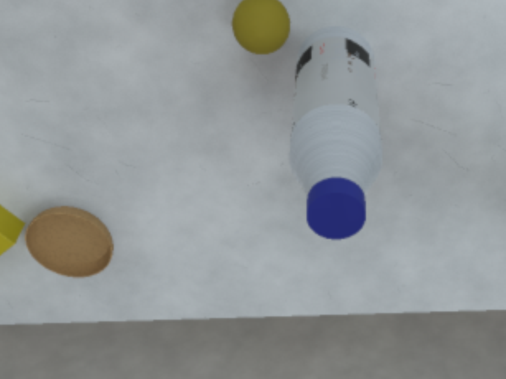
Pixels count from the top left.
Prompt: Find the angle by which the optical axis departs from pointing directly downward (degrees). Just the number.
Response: 37

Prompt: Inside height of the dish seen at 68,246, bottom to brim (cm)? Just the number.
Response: 1.3

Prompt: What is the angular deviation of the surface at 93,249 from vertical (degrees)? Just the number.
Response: 89

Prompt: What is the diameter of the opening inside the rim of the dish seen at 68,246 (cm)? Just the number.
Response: 6.4

